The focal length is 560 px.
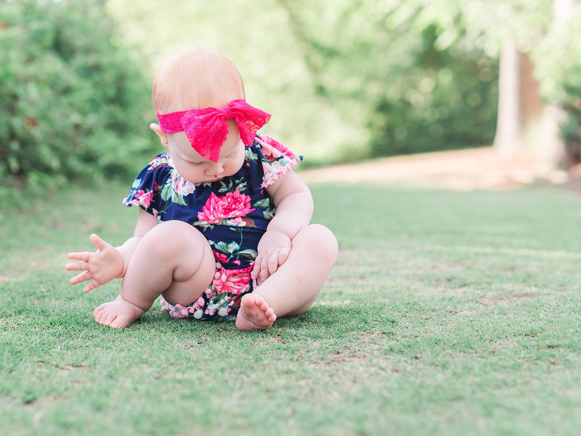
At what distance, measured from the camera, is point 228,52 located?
14.8 meters

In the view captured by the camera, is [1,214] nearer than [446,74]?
Yes

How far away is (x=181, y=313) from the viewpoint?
6.78ft

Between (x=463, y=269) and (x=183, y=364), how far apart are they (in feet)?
5.79

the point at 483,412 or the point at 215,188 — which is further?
the point at 215,188

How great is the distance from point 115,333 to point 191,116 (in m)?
0.75

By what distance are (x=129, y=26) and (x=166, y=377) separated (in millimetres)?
15014

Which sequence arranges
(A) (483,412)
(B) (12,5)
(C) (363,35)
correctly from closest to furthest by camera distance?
(A) (483,412), (B) (12,5), (C) (363,35)

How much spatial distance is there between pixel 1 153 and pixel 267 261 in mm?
3921

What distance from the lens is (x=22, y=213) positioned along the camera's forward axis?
4636 mm

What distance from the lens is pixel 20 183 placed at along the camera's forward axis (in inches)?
219

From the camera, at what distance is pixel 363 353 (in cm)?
164

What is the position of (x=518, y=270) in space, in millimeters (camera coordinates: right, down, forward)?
(1160, 267, 2812)

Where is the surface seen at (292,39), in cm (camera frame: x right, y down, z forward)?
(7, -487, 1523)

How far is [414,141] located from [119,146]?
39.6 feet

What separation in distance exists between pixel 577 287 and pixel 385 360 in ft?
4.19

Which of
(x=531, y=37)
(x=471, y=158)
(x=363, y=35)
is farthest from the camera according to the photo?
(x=363, y=35)

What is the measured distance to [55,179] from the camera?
5.56 metres

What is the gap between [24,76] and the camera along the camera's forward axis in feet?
16.6

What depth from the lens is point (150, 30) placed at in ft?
51.0

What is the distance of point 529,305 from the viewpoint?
2.13 meters

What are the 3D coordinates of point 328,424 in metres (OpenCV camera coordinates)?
(0.08, 0.45, 1.20)

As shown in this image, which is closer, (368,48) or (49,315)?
(49,315)
